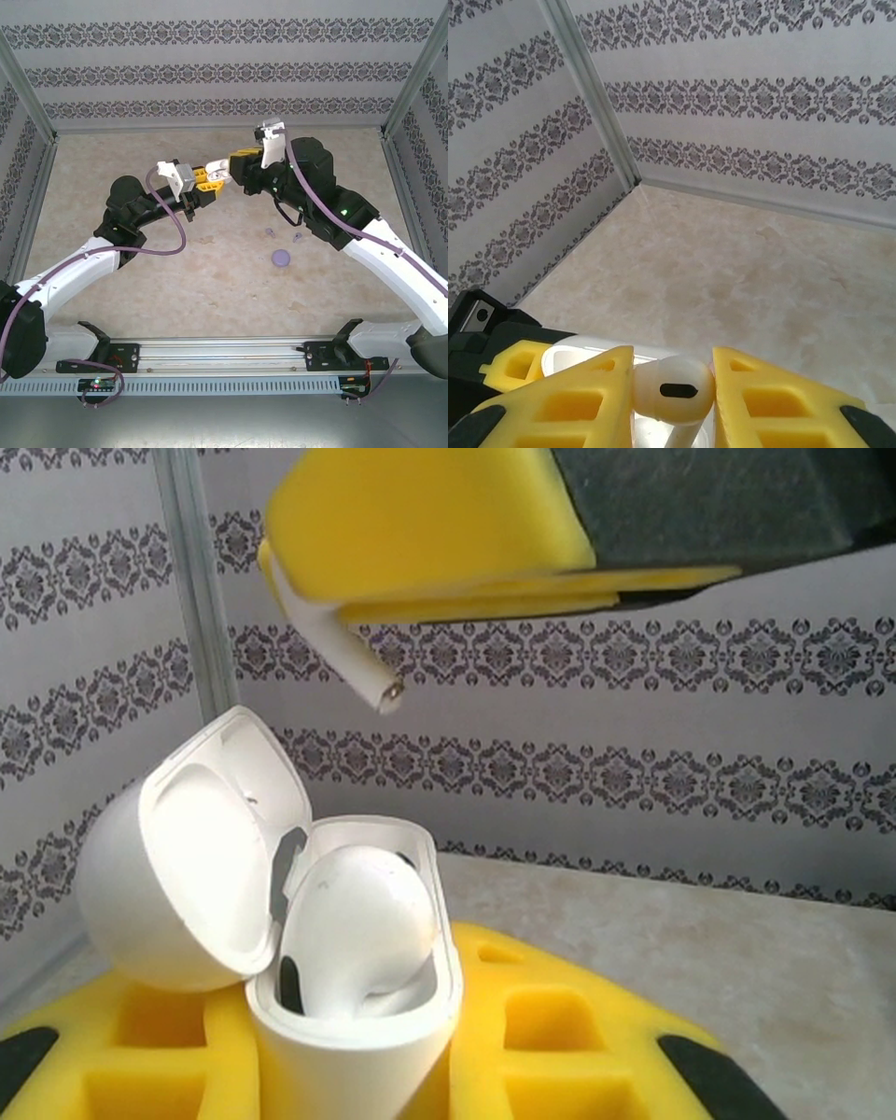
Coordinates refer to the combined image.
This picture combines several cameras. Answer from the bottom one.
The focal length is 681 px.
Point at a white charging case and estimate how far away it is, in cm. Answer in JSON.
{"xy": [353, 1034], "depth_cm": 5.8}
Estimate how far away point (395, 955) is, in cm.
6.3
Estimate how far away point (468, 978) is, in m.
0.070
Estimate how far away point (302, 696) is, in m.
0.828
